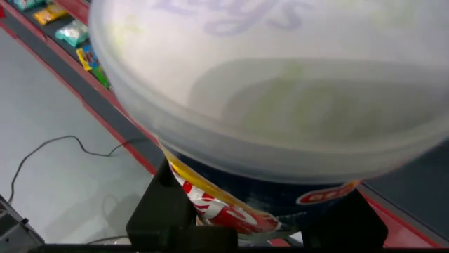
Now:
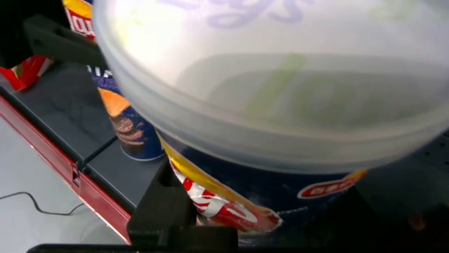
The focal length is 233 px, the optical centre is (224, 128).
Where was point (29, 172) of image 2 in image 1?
[75, 120]
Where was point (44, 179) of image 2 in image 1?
[88, 126]
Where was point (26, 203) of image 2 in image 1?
[74, 144]
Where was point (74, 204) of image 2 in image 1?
[113, 147]
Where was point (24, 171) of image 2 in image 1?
[72, 119]
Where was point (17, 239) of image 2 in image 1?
[69, 171]
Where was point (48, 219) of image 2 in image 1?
[92, 158]
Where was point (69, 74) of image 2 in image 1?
out of view
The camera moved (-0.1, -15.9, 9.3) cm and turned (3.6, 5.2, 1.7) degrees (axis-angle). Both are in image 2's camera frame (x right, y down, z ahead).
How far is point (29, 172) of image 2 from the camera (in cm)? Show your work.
In image 1: (75, 120)
Lens distortion: small
Corrected for the turn = (75, 120) rotated by (-3.6, -5.2, -1.7) degrees = (43, 140)
Parallax in y = 140 - 172 = -32 px
Pixels from centre = 140 - 128 = 12 px
Depth = (focal length * move down - pixels from centre * move ahead) / parallax = (233 * (-15.9) - 12 * 9.3) / (-32) = (-3704.7 - 111.6) / (-32) = -3816.3 / (-32) = 119.3 cm
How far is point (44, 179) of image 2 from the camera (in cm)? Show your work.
In image 1: (88, 126)
Lens distortion: small
Corrected for the turn = (88, 126) rotated by (-3.6, -5.2, -1.7) degrees = (58, 146)
Parallax in y = 146 - 179 = -33 px
Pixels from centre = 146 - 128 = 18 px
Depth = (focal length * move down - pixels from centre * move ahead) / parallax = (233 * (-15.9) - 18 * 9.3) / (-33) = (-3704.7 - 167.4) / (-33) = -3872.1 / (-33) = 117.3 cm
